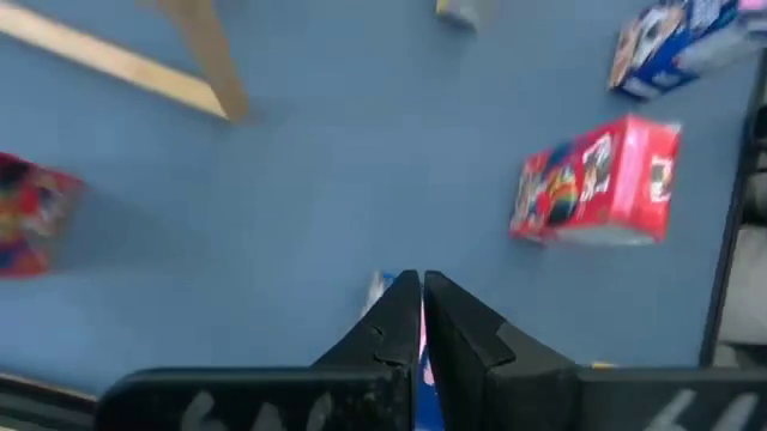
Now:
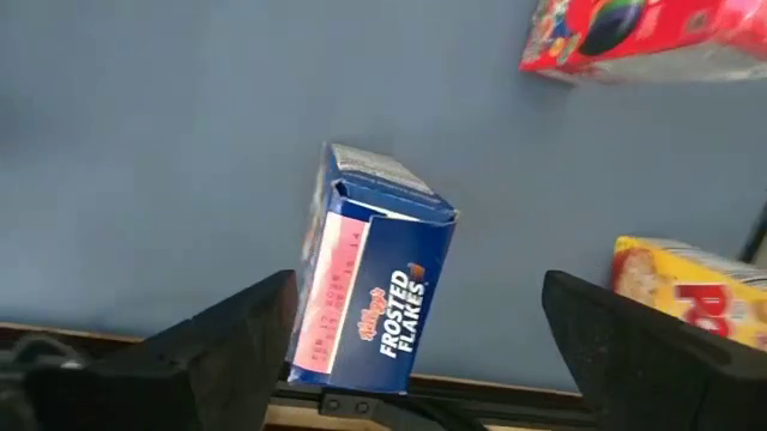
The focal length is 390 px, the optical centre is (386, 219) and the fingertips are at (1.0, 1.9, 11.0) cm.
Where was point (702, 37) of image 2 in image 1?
[607, 222]
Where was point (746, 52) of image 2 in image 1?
[634, 230]
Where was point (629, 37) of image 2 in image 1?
[572, 218]
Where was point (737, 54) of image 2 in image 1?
[630, 231]
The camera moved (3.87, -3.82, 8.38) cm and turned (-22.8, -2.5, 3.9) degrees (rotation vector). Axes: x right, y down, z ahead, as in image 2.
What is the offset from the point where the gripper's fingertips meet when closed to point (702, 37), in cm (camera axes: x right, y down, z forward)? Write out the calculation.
Same point in image 1: (607, 222)
Lens distortion: small
With the camera's turn undone = (607, 222) rotated by (22.8, 2.5, -3.9) degrees = (646, 38)
Disparity in x = 646 - 702 = -56 px
Pixels from centre = 646 - 386 = 260 px
Depth = (focal length × move right - pixels from centre × move ahead) / disparity = (390 × 3.87 - 260 × 8.38) / (-56) = (1509.3 - 2178.8) / (-56) = -669.5 / (-56) = 12.0 cm
Right of the camera ≈ 9.9 cm
Down from the camera ≈ -5.7 cm
Offset = (right, down, depth) - fingertips = (9.9, -5.7, 12.0) - (1.0, 1.9, 11.0) = (8.9, -7.6, 1.0) cm
Between the fingers? no
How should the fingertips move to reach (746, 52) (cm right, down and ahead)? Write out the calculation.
Same point in image 1: (634, 230)
Lens distortion: small
With the camera's turn undone = (634, 230) rotated by (22.8, 2.5, -3.9) degrees = (675, 45)
Disparity in x = 675 - 746 = -71 px
Pixels from centre = 675 - 386 = 289 px
Depth = (focal length × move right - pixels from centre × move ahead) / disparity = (390 × 3.87 - 289 × 8.38) / (-71) = (1509.3 - 2421.82) / (-71) = -912.52 / (-71) = 12.9 cm
Right of the camera = (x - centre x) × depth / focal length = (746 - 386) × 12.9 / 390 = 11.9 cm
Down from the camera = (y - centre y) × depth / focal length = (52 - 219) × 12.9 / 390 = -5.5 cm
Offset = (right, down, depth) - fingertips = (11.9, -5.5, 12.9) - (1.0, 1.9, 11.0) = (10.9, -7.4, 1.9) cm
Between the fingers? no
